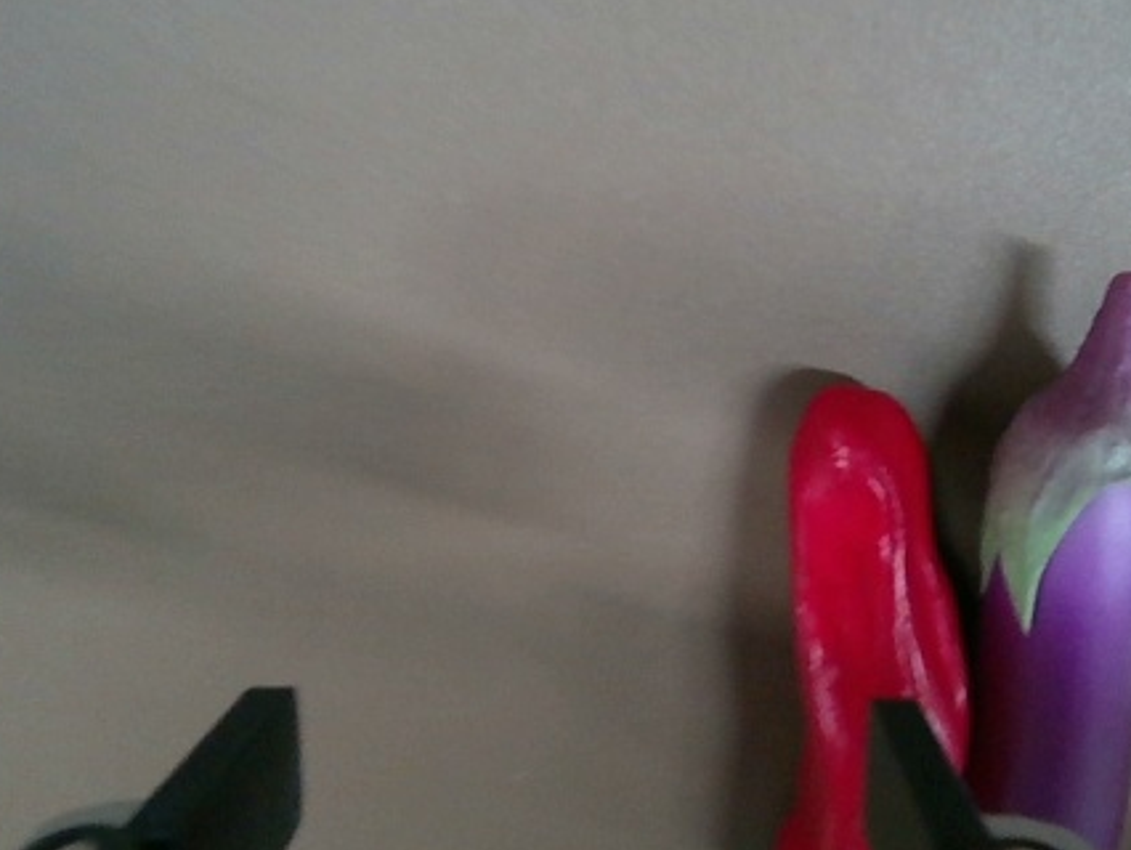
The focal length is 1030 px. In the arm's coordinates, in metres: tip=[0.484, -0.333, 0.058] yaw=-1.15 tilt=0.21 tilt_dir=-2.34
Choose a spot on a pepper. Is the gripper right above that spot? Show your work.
Pepper: pixel (880, 638)
Going straight down, the gripper lands at: (576, 562)
Offset right in the image: about 0.061 m
Offset up in the image: about -0.005 m
Image right, in the arm's axes = (cos(yaw), sin(yaw)) = (cos(-1.15), sin(-1.15)) = (0.408, -0.913)
Image up, in the arm's axes = (-sin(yaw), cos(yaw)) = (0.913, 0.408)
Move = offset right * image right + offset up * image up = 0.061 * (0.408, -0.913) + (-0.005) * (0.913, 0.408) = (0.020, -0.058) m
New position = tip + move = (0.484, -0.333) + (0.020, -0.058) = (0.504, -0.391) m
Distance to move = sqrt(0.020^2 + (-0.058)^2) = 0.061 m
Lined up (within 0.02 m)? 0.061 >= 0.02, so no
